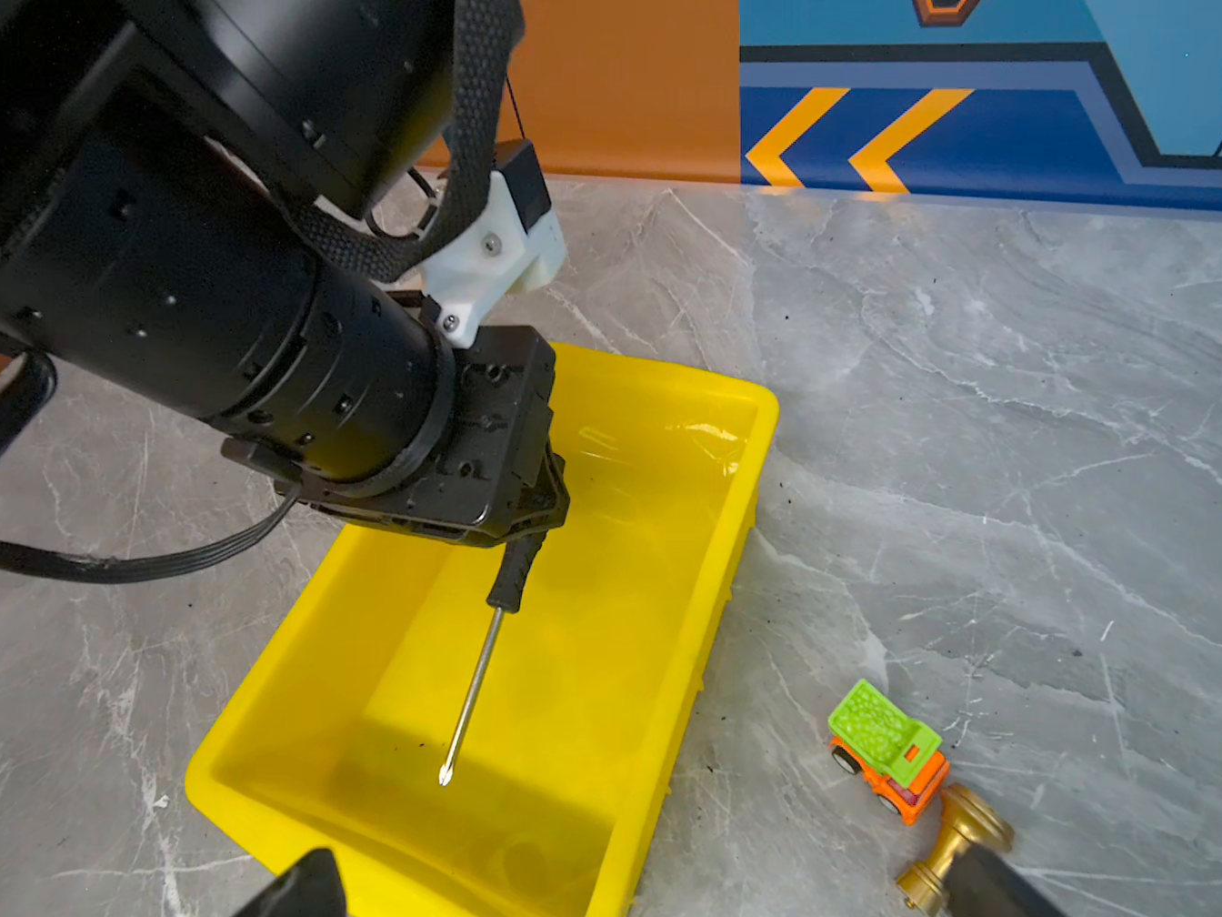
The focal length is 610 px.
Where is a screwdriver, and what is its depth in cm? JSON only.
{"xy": [516, 585], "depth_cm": 27.9}
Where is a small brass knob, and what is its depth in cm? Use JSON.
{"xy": [971, 824], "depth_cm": 23.5}
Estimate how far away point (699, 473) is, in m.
0.353
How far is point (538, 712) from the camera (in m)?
0.307
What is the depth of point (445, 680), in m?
0.321
